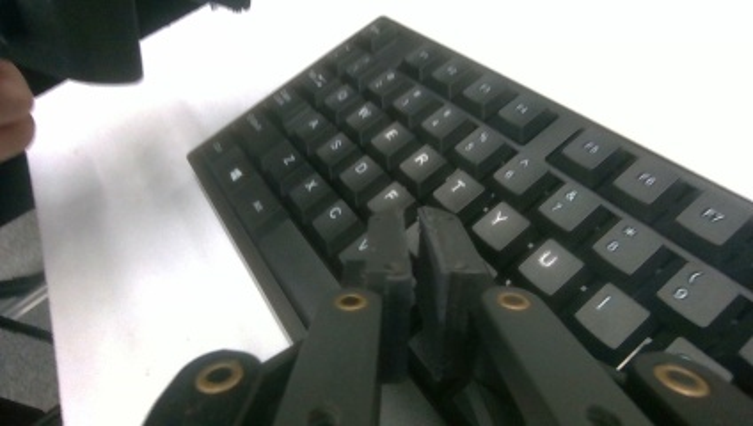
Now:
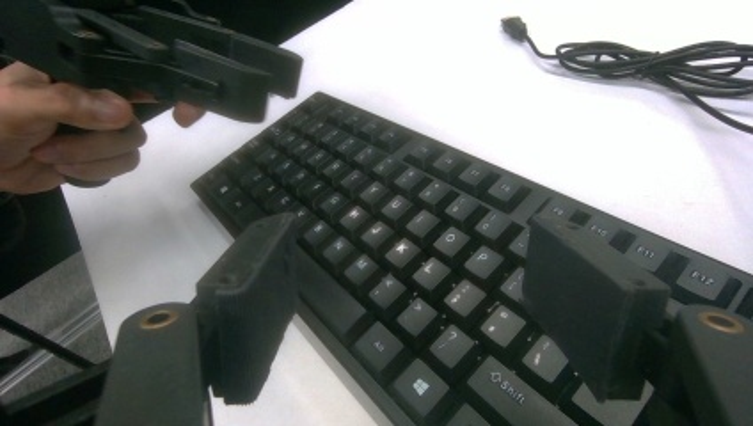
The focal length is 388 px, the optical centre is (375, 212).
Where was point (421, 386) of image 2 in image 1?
out of view
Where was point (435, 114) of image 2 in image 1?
[574, 70]
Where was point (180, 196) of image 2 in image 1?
[174, 165]
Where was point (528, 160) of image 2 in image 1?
out of view
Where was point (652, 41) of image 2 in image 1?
out of view
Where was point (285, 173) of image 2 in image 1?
[333, 158]
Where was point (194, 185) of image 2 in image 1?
[192, 157]
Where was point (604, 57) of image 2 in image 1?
out of view
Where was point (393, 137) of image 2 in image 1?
[526, 115]
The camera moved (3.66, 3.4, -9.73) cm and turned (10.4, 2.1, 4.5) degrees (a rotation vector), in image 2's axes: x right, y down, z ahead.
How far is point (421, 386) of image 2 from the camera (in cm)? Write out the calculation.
Match in image 1: out of view, so can't triangulate
Estimated depth: about 14.4 cm
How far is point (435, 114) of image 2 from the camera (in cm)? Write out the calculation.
Match in image 1: (574, 70)
Lens distortion: small
With the camera's turn undone = (574, 70) rotated by (-10.4, -2.1, -4.5) degrees = (539, 134)
Disparity in x = 539 - 435 = 104 px
Pixels from centre = 539 - 375 = 164 px
Depth = (focal length * move right - pixels from centre * move ahead) / disparity = (388 * 3.66 - 164 * (-9.73)) / 104 = (1420.08 - (-1595.72)) / 104 = 3015.8 / 104 = 29.0 cm
